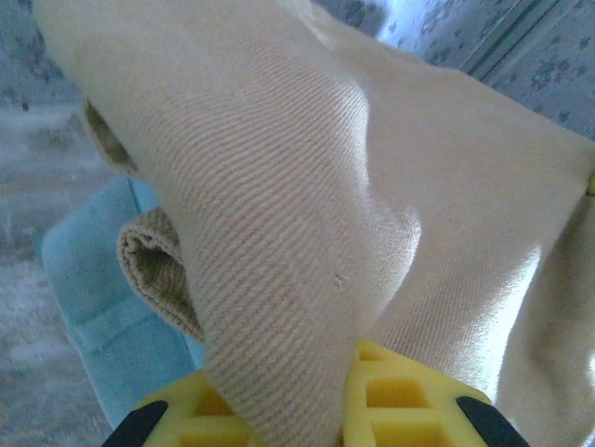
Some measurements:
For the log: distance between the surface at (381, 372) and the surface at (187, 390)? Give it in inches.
1.4 inches.

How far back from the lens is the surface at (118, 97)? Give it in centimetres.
7.1 centimetres.

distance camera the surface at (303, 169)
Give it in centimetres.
7.1 centimetres.

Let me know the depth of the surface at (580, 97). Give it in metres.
0.451 metres.

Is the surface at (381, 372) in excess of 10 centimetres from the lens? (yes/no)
No.

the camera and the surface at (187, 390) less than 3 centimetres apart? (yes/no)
No.

